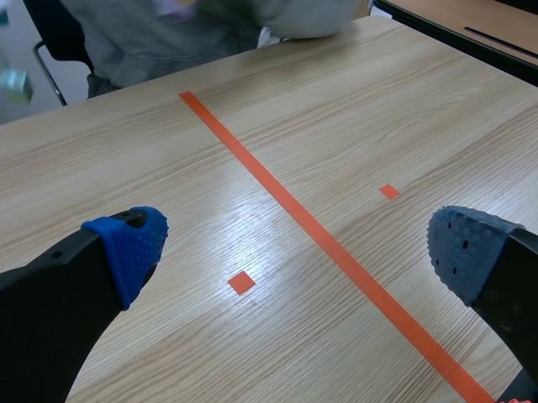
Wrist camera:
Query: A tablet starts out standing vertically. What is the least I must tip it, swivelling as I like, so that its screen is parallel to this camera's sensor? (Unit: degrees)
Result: 52
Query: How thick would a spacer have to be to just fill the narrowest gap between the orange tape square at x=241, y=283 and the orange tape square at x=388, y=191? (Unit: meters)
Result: 0.18
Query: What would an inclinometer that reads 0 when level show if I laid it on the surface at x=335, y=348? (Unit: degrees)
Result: 0
